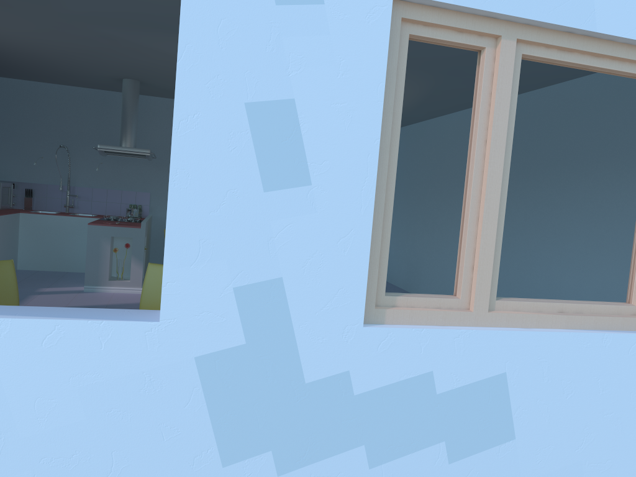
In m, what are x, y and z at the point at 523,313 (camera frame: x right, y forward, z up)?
(0.89, 2.38, -0.32)

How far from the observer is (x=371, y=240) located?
217cm

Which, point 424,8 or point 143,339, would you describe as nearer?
point 143,339

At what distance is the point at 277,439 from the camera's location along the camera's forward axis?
2.08 m

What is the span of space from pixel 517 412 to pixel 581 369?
35cm

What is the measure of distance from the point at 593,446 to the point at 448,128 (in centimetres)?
536

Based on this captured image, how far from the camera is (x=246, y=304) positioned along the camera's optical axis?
201 centimetres

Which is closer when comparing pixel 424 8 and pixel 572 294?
pixel 424 8

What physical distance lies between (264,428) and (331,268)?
65cm

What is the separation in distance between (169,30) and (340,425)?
3.70 meters

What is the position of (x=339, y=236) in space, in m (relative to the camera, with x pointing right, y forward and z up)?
(0.08, 2.07, 0.01)

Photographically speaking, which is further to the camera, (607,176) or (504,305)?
(607,176)

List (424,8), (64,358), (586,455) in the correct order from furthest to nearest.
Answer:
(586,455)
(424,8)
(64,358)

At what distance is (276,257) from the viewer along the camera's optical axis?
2.02 m

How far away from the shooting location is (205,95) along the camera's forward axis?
1909mm

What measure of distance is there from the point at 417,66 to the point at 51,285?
460 cm

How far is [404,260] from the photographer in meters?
8.31

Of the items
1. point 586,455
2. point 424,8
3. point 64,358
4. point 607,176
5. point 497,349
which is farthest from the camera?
point 607,176

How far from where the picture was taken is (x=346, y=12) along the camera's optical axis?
201 centimetres

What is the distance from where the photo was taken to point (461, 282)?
7.60 ft

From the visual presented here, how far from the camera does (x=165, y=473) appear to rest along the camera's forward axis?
1.98 meters

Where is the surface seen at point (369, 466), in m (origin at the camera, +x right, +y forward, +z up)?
(0.21, 2.18, -0.90)

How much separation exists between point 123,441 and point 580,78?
4794 millimetres
